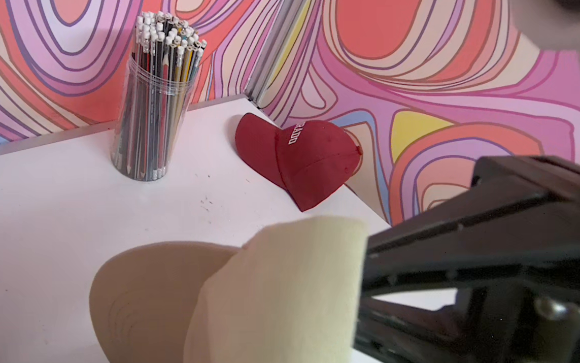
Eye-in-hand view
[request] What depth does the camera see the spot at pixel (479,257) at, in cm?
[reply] 11.1 cm.
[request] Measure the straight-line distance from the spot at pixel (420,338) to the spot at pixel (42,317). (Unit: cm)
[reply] 31.9 cm.
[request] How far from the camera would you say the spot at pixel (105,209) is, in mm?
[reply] 393 mm.
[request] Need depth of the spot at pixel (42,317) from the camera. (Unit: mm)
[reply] 273 mm.
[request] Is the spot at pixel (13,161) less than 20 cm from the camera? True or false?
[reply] False.
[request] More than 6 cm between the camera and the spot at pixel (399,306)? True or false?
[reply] True.
